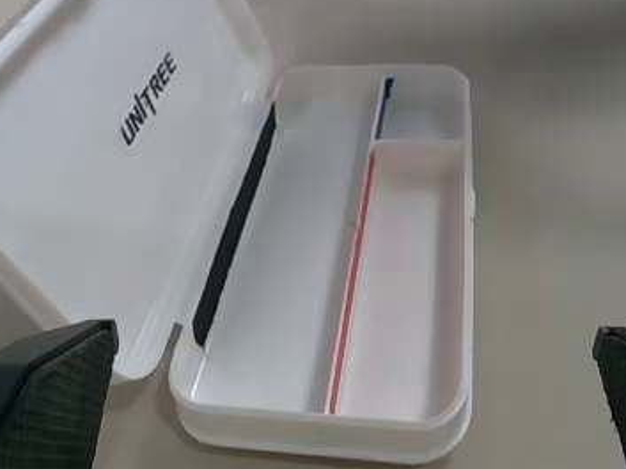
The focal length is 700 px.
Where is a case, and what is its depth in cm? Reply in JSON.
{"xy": [125, 162], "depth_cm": 22.8}
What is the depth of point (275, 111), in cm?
31.9
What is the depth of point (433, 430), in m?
0.186
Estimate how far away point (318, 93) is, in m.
0.321
